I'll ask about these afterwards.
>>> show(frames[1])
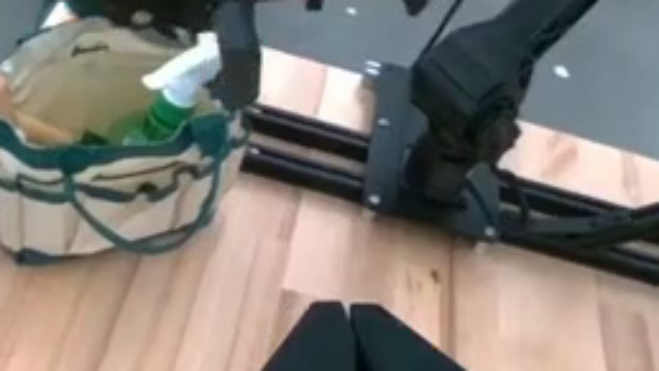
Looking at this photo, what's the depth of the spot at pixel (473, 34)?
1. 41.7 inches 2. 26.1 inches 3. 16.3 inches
2
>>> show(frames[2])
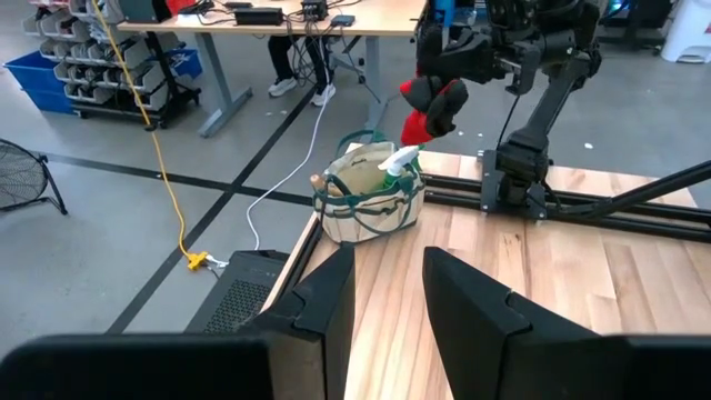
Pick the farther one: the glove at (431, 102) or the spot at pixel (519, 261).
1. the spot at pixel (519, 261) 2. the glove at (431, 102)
1
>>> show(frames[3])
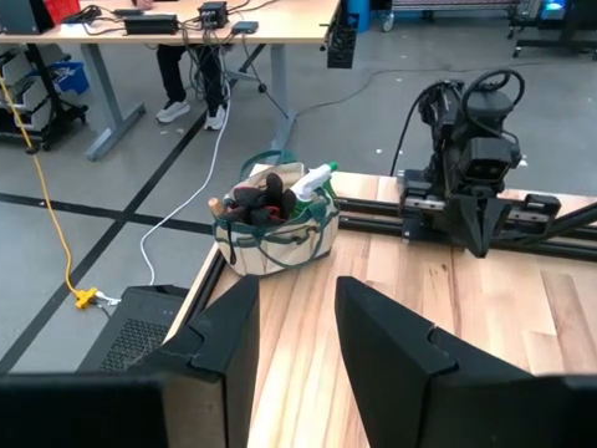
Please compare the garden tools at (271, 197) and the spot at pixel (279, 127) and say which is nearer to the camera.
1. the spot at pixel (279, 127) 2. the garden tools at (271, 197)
2
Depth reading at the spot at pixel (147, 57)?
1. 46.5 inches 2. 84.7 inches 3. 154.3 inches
3
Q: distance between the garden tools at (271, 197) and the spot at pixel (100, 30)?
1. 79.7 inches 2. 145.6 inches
1
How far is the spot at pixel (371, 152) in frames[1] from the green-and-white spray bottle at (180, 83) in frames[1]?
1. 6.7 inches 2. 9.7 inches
2
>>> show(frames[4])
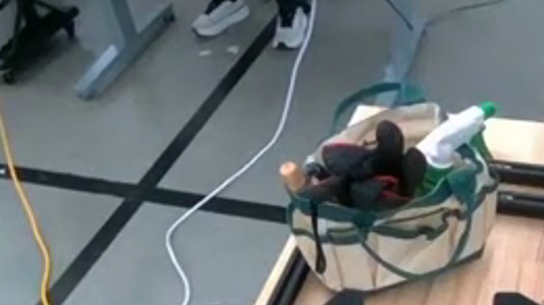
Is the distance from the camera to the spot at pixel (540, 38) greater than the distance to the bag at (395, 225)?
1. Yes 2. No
1
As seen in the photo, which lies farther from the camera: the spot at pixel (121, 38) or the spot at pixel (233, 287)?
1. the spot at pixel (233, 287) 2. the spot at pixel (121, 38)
2
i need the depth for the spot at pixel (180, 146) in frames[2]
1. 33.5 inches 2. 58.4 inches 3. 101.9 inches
3
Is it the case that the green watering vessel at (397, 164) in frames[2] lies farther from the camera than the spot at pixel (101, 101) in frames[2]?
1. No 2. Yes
1
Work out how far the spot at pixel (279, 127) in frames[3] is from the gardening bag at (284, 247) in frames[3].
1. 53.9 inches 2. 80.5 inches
2
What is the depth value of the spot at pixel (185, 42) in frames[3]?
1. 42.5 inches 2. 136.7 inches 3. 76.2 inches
3
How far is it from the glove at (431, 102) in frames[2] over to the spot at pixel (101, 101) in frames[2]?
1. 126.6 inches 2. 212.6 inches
1
